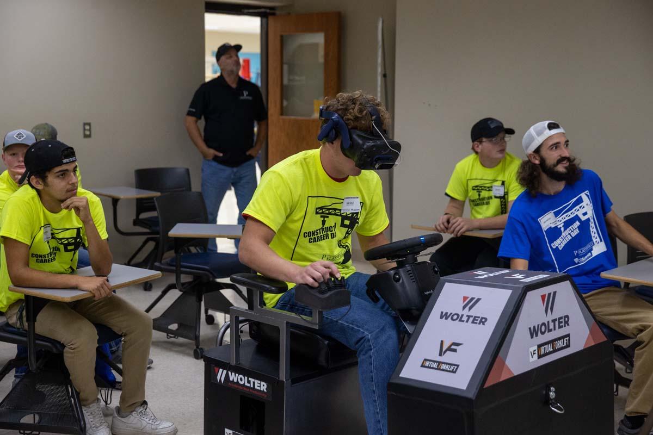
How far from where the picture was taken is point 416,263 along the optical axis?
7.54 ft

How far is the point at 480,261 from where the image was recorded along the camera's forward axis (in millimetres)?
4270

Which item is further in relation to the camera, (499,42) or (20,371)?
(499,42)

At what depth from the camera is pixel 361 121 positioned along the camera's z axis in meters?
2.39

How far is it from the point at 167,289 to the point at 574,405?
318 centimetres

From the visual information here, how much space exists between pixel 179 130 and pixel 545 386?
5.39m

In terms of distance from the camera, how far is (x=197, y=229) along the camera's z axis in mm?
4230

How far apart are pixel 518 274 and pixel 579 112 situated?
3.47m

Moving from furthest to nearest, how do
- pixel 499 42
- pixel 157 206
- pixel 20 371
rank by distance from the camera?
pixel 499 42
pixel 157 206
pixel 20 371

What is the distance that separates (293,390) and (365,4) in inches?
197

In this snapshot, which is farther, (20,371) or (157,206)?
(157,206)

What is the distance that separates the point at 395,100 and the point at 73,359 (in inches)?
150

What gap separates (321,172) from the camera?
2541 mm

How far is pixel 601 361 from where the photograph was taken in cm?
210

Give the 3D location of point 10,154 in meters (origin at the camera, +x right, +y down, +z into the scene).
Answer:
(-1.67, -0.33, 4.00)

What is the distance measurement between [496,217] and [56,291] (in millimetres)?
2404

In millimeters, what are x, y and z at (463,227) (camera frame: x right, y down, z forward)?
(750, 55, 4133)

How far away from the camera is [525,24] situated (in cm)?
533

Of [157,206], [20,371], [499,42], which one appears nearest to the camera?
[20,371]

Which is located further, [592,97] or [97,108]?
[97,108]

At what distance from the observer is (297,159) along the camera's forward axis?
253 cm

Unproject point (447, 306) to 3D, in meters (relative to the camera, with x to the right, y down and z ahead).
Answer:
(0.31, 0.23, 1.93)

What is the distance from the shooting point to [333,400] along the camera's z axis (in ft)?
8.13
